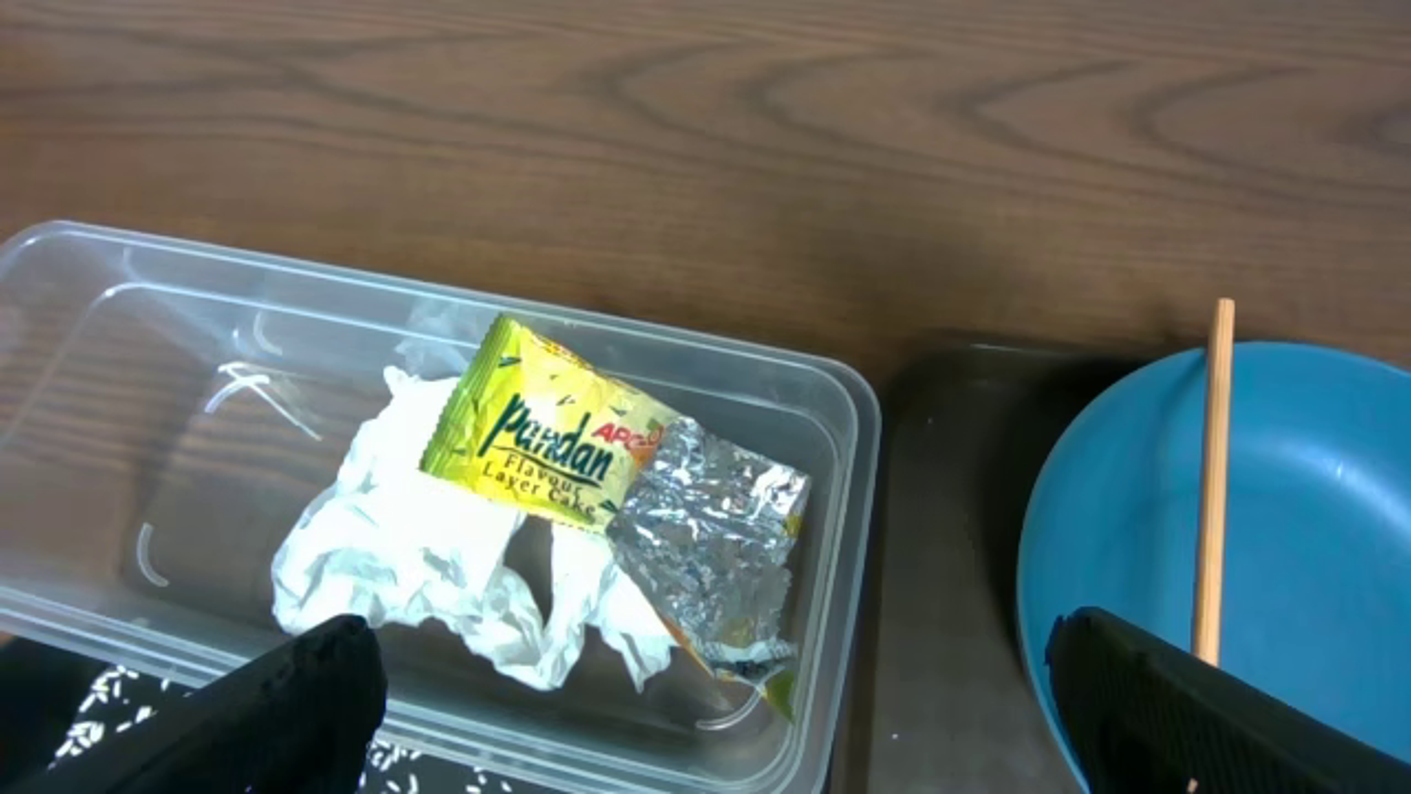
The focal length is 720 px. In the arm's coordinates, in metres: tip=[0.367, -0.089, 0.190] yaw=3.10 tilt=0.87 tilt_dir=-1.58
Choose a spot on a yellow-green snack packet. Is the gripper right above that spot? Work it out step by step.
Yellow-green snack packet: at (545, 440)
Going straight down, the gripper lands at: (721, 684)
Error right in the picture ≈ -0.059 m
Error up in the picture ≈ 0.077 m
Picture right, in the arm's axes = (cos(yaw), sin(yaw)) = (cos(3.10), sin(3.10)) = (-0.999, 0.042)
Picture up, in the arm's axes = (-sin(yaw), cos(yaw)) = (-0.042, -0.999)
Move = error right × picture right + error up × picture up = -0.059 × (-0.999, 0.042) + 0.077 × (-0.042, -0.999) = (0.056, -0.079) m
Goal = tip + move = (0.367, -0.089) + (0.056, -0.079) = (0.423, -0.168) m
Length of the move = √(0.056² + (-0.079)²) = 0.097 m
Lined up (within 0.02 m)? 0.097 ≥ 0.02, so no
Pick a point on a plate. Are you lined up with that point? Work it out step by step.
Plate: at (1315, 625)
Going straight down, the gripper lands at: (721, 684)
Error right in the picture ≈ 0.225 m
Error up in the picture ≈ 0.025 m
Picture right, in the arm's axes = (cos(yaw), sin(yaw)) = (cos(3.10), sin(3.10)) = (-0.999, 0.042)
Picture up, in the arm's axes = (-sin(yaw), cos(yaw)) = (-0.042, -0.999)
Move = error right × picture right + error up × picture up = 0.225 × (-0.999, 0.042) + 0.025 × (-0.042, -0.999) = (-0.226, -0.016) m
Goal = tip + move = (0.367, -0.089) + (-0.226, -0.016) = (0.141, -0.105) m
Length of the move = √((-0.226)² + (-0.016)²) = 0.227 m
Lined up (within 0.02 m)? 0.227 ≥ 0.02, so no
